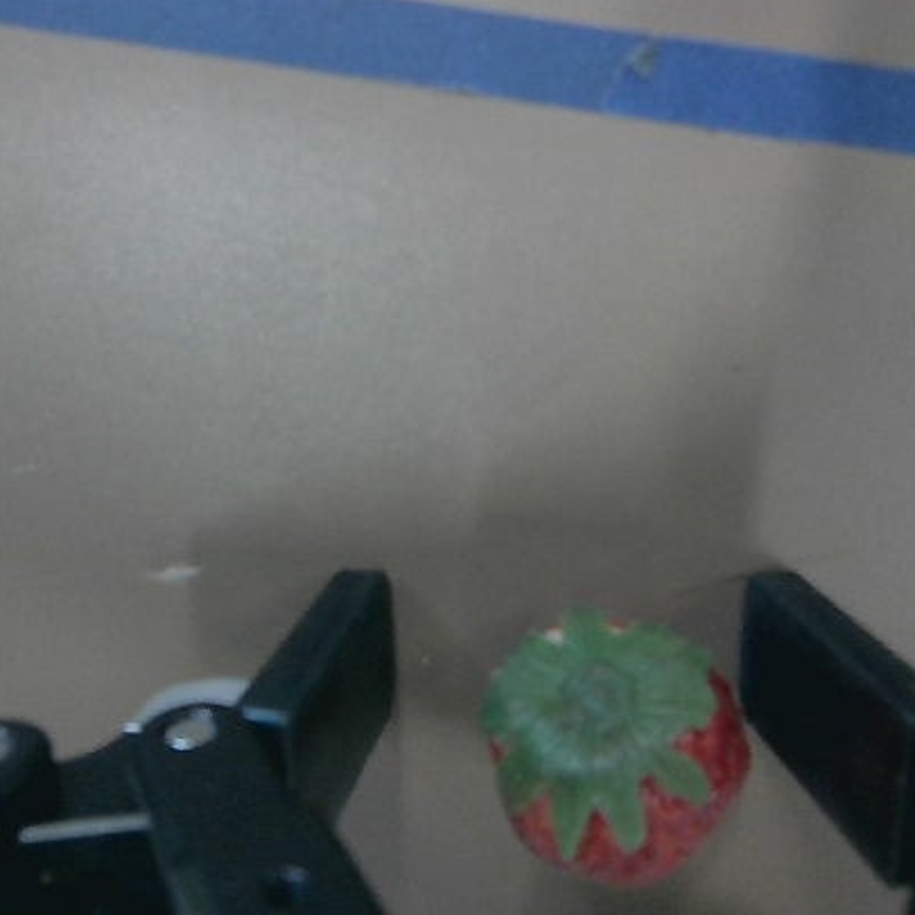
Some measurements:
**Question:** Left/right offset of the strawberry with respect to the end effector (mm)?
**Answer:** Right: 3 millimeters

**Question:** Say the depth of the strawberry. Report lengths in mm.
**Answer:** 121 millimeters

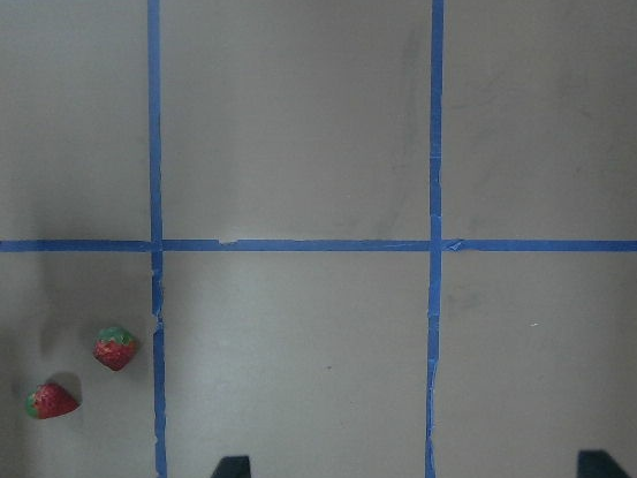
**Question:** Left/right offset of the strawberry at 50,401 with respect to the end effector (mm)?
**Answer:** Left: 284 millimeters

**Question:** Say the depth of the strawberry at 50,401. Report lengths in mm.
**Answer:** 448 millimeters

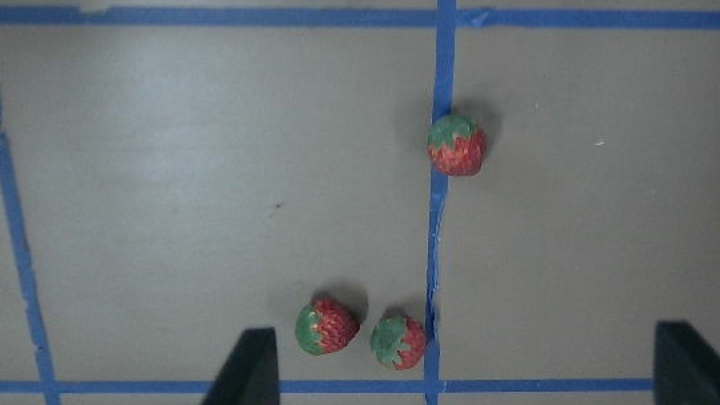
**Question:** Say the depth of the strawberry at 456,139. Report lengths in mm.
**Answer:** 317 millimeters

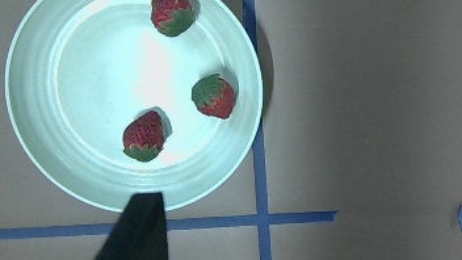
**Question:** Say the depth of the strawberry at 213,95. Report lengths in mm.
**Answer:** 462 millimeters

